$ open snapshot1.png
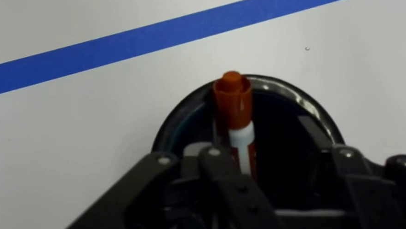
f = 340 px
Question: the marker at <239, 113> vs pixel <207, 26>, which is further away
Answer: pixel <207, 26>

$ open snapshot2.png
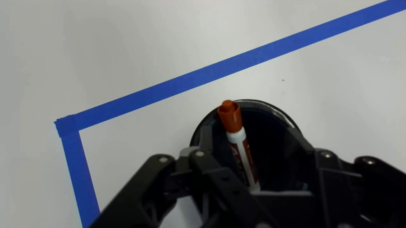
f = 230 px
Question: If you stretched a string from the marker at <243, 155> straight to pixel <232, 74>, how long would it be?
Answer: 138 mm

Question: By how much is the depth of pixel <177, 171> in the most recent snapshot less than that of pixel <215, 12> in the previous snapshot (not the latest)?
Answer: 167 mm

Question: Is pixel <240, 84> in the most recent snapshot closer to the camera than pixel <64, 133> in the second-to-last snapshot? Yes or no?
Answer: no

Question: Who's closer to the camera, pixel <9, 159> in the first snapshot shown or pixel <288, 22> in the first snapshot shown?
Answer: pixel <9, 159> in the first snapshot shown

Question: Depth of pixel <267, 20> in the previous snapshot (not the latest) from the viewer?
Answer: 287 mm

